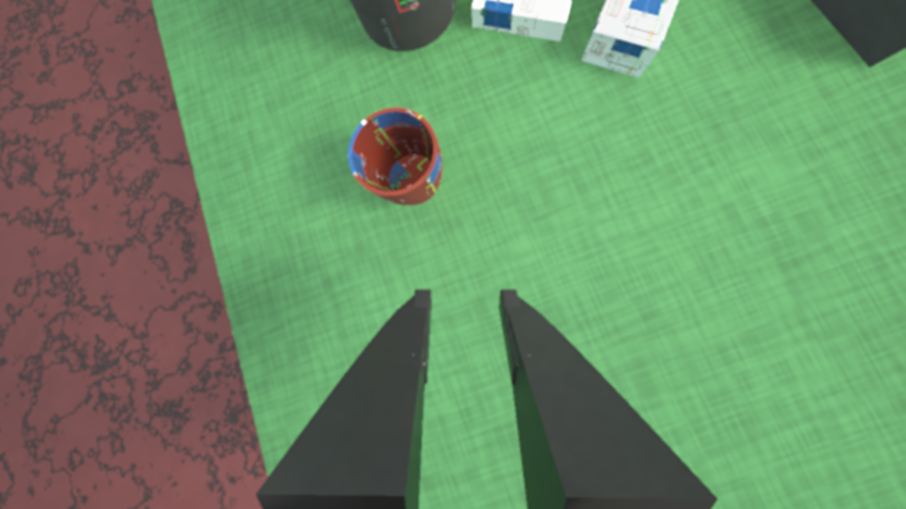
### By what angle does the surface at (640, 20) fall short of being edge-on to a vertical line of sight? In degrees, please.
~90°

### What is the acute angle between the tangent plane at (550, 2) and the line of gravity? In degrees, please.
~90°

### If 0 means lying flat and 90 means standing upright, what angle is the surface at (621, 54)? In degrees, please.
~90°

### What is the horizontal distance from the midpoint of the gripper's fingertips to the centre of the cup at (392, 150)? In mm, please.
~80 mm

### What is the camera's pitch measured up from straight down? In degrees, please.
~7°

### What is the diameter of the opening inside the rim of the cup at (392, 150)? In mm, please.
~42 mm

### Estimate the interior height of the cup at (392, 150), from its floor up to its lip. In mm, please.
~51 mm

